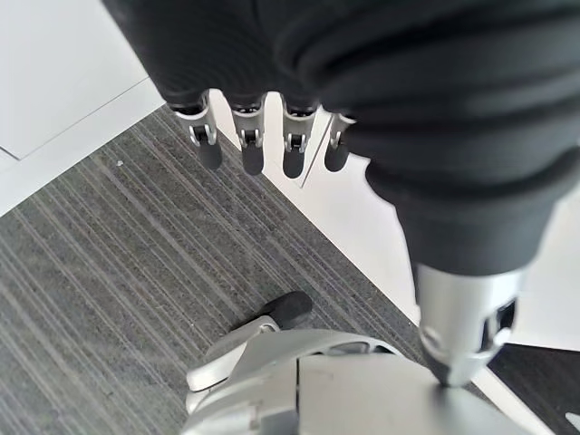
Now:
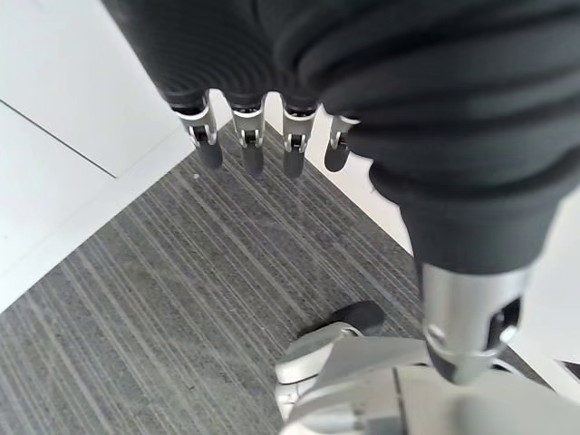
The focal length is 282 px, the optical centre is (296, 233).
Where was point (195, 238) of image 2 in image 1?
[116, 231]
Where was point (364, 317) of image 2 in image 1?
[294, 307]
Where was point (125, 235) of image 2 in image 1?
[30, 226]
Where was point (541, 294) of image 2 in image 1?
hidden
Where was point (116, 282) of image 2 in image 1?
[17, 280]
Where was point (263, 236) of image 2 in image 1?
[194, 229]
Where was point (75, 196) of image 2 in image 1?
out of view
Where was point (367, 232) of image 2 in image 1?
[300, 226]
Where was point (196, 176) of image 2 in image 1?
[119, 163]
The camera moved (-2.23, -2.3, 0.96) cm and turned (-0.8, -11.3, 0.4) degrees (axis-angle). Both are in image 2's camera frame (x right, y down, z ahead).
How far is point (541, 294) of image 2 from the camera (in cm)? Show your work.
Match in image 1: hidden, so can't triangulate
Depth ≈ 35.8 cm
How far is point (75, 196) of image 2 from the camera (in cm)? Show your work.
Match in image 1: out of view, so can't triangulate
Depth ≈ 59.7 cm
